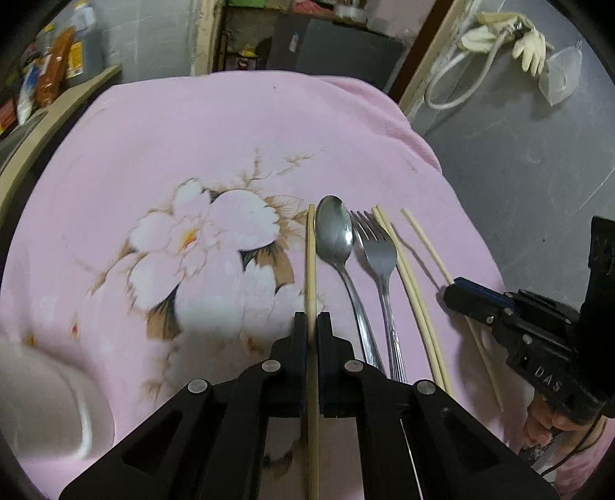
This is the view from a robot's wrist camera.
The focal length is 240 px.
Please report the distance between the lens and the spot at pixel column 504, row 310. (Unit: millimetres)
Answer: ~107 millimetres.
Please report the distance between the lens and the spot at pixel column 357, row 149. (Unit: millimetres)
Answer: ~225 millimetres.
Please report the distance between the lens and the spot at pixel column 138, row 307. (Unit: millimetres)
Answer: ~103 millimetres.
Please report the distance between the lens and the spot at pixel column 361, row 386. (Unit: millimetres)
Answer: ~69 millimetres.
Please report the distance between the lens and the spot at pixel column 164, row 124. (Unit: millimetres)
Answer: ~175 millimetres.
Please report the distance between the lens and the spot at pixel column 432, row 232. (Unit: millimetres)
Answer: ~193 millimetres.
